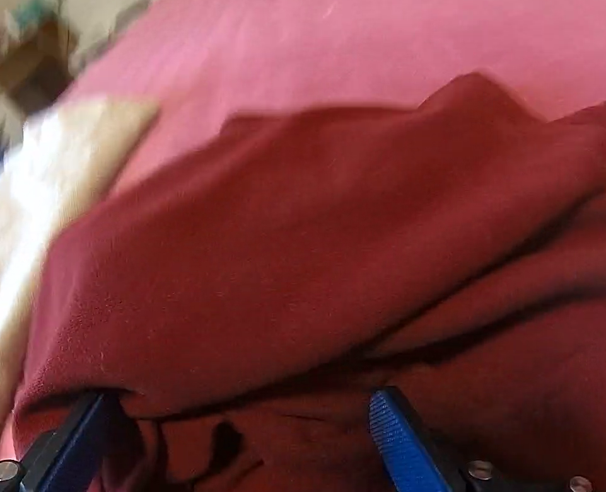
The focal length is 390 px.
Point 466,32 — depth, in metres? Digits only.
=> 0.200
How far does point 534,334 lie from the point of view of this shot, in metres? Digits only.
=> 0.123
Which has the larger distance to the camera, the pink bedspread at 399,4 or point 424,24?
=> pink bedspread at 399,4
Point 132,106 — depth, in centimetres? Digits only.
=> 27.1
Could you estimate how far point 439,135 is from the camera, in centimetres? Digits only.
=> 15.0
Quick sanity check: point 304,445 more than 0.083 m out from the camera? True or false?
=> true
